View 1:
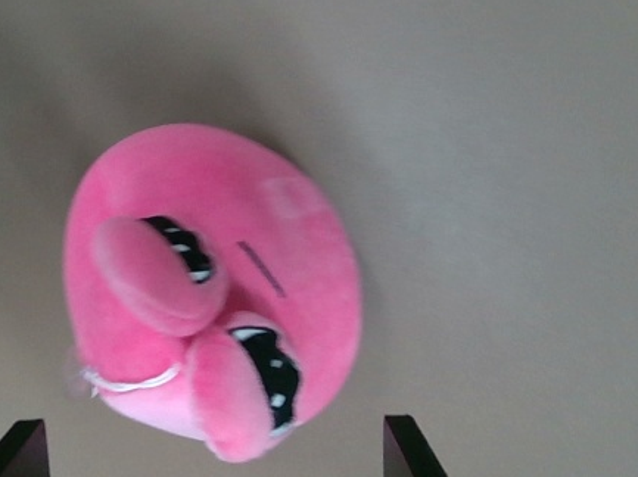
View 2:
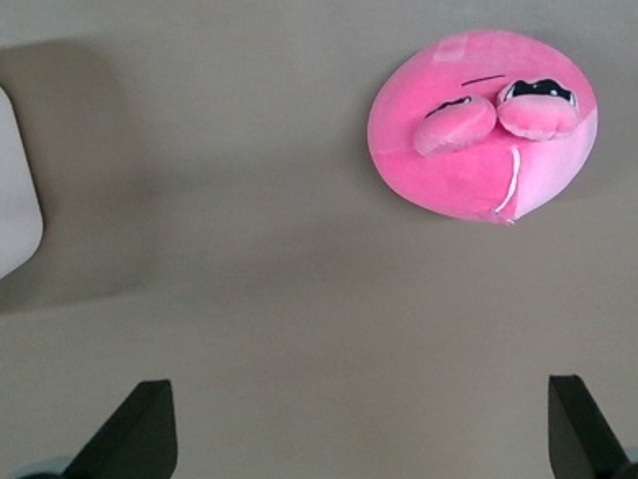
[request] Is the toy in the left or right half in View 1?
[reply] Left
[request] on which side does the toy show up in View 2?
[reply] Right
